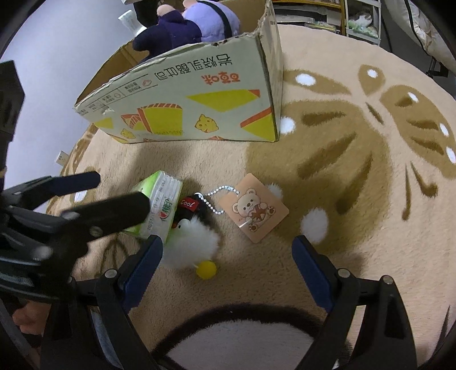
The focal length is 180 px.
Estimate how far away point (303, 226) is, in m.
0.129
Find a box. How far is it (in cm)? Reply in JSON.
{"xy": [199, 100], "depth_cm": 12.3}
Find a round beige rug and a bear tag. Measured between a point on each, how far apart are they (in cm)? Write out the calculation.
Round beige rug: at (356, 171), depth ~ 12.8 cm
Bear tag: at (254, 211), depth ~ 14.5 cm
Difference across the image ~ 10.0 cm
Depth difference = 14.5 - 12.8 = 1.7 cm
Distance = sqrt(difference across the image**2 + depth difference**2) = sqrt(10.0**2 + 1.7**2) = 10.1 cm
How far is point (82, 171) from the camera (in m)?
0.267
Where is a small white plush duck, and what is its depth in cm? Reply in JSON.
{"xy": [191, 245], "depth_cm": 15.1}
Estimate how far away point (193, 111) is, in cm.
13.9
